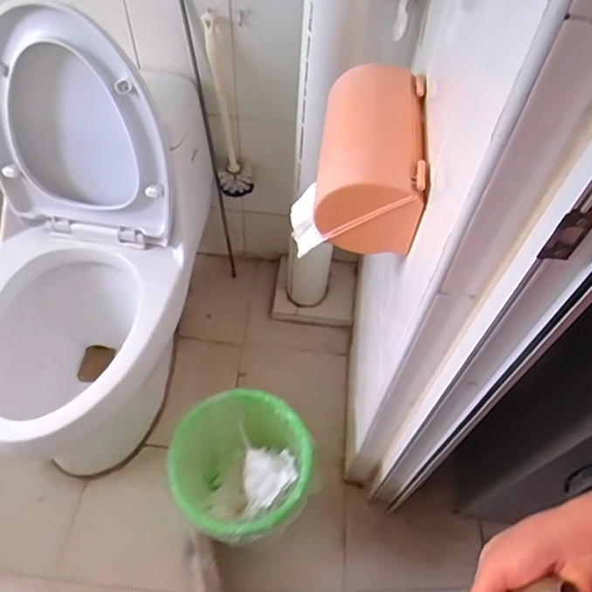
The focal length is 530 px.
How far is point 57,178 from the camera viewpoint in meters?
1.042

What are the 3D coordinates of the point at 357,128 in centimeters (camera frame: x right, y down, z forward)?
(7.7, -21.0, 66.2)

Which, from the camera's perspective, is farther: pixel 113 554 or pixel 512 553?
pixel 113 554

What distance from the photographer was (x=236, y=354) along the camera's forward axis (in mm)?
1473

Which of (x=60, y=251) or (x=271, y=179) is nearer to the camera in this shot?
(x=60, y=251)

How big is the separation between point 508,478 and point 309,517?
419 mm

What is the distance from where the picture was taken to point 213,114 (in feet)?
3.786

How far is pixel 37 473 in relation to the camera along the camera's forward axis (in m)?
1.114

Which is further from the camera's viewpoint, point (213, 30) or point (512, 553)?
point (213, 30)

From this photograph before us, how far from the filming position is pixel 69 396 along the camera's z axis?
116.3 cm

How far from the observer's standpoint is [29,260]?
42.84 inches

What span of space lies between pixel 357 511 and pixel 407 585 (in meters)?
0.176

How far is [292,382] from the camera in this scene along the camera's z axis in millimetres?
1299

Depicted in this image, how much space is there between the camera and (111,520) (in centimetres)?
115.9

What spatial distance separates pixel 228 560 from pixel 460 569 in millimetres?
484

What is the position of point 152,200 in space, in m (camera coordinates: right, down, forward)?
(-0.281, -0.187, 1.031)

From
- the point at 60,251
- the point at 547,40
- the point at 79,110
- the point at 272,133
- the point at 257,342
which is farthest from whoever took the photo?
the point at 257,342

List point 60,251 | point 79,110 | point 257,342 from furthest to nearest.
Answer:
point 257,342 → point 60,251 → point 79,110

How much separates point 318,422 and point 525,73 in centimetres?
104.5

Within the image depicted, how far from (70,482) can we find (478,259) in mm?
1005

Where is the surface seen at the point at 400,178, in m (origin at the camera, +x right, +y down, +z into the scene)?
(0.125, -0.141, 0.633)

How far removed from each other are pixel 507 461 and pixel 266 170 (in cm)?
86.1

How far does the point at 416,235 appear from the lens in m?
0.697
